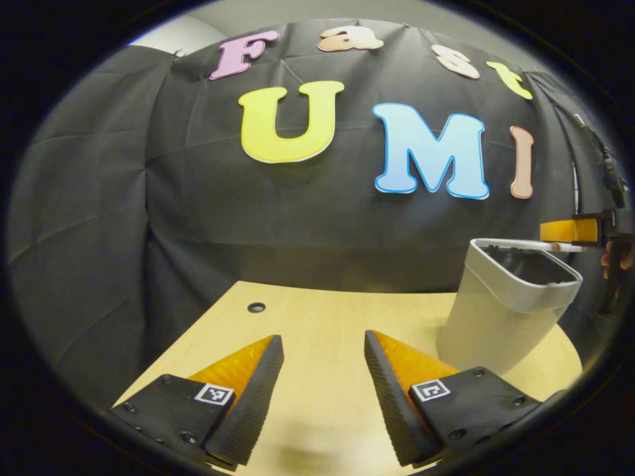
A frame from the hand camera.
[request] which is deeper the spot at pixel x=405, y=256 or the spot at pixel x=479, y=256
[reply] the spot at pixel x=405, y=256
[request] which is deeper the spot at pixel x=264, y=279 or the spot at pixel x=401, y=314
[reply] the spot at pixel x=264, y=279
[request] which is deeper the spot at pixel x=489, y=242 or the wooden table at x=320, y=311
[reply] the wooden table at x=320, y=311
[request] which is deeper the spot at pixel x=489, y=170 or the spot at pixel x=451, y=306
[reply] the spot at pixel x=451, y=306
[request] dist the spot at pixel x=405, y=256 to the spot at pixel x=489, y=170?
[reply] about 42.3cm
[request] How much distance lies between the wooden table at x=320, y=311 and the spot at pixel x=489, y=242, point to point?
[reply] about 48.3cm
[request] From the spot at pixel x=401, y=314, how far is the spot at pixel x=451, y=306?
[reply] about 18.5cm
